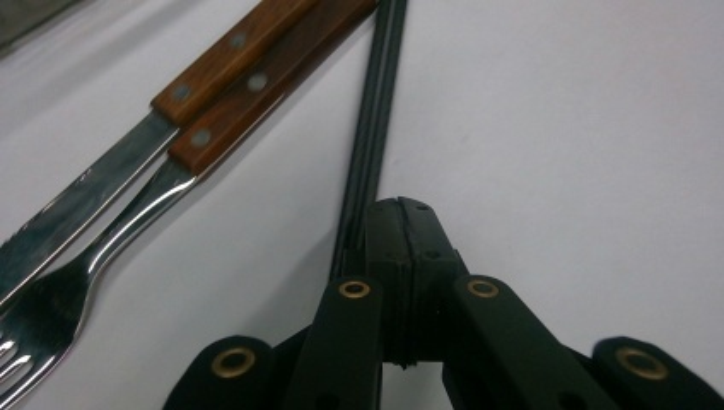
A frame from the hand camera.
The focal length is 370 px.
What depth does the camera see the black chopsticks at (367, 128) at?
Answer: The black chopsticks at (367, 128) appears at a camera distance of 12.9 centimetres.
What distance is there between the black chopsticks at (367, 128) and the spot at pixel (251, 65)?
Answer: The distance from the black chopsticks at (367, 128) to the spot at pixel (251, 65) is 4.7 centimetres.
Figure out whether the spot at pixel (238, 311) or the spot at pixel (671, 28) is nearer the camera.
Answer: When the spot at pixel (671, 28) and the spot at pixel (238, 311) are compared by distance to the camera, the closer is the spot at pixel (238, 311).
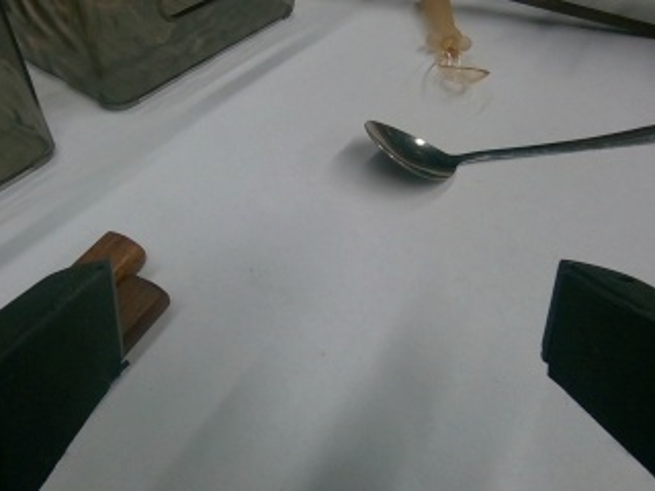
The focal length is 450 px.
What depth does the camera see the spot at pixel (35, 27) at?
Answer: The spot at pixel (35, 27) appears at a camera distance of 18.8 centimetres.
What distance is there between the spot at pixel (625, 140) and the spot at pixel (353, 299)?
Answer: The distance from the spot at pixel (625, 140) to the spot at pixel (353, 299) is 19.3 centimetres.
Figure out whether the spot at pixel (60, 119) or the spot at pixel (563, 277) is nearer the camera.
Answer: When the spot at pixel (563, 277) and the spot at pixel (60, 119) are compared by distance to the camera, the closer is the spot at pixel (563, 277).
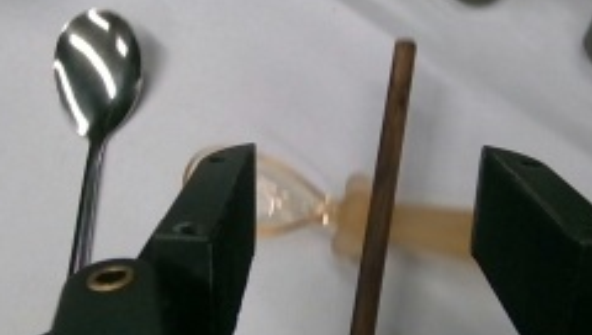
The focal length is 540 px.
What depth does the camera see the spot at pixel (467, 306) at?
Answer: The spot at pixel (467, 306) appears at a camera distance of 15.4 centimetres.
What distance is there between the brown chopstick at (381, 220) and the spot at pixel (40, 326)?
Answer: The distance from the brown chopstick at (381, 220) to the spot at pixel (40, 326) is 11.4 centimetres.
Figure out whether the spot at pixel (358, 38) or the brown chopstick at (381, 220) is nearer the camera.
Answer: When the brown chopstick at (381, 220) and the spot at pixel (358, 38) are compared by distance to the camera, the closer is the brown chopstick at (381, 220).
